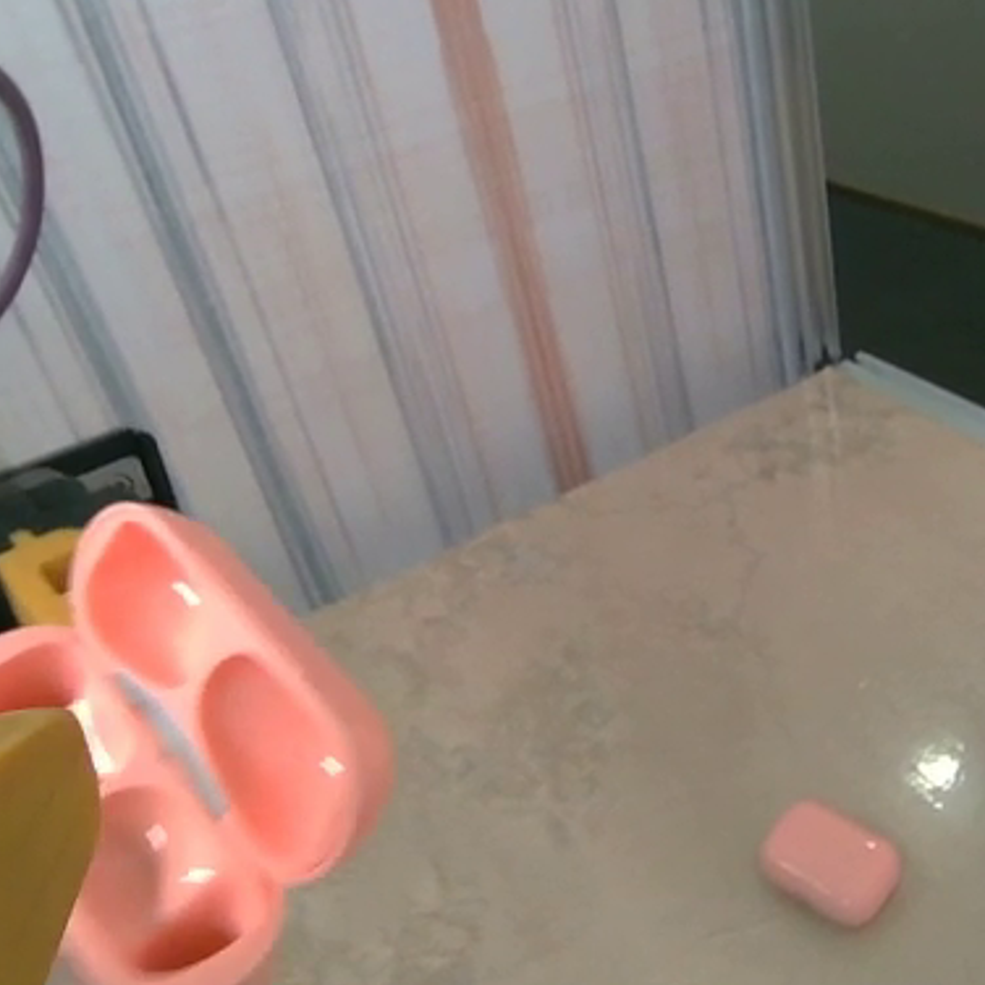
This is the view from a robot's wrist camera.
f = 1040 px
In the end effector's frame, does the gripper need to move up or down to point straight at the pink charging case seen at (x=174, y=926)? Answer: Down.
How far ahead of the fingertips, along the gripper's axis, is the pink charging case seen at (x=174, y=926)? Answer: 0.9 cm.
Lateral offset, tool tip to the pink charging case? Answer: 5.1 cm left.
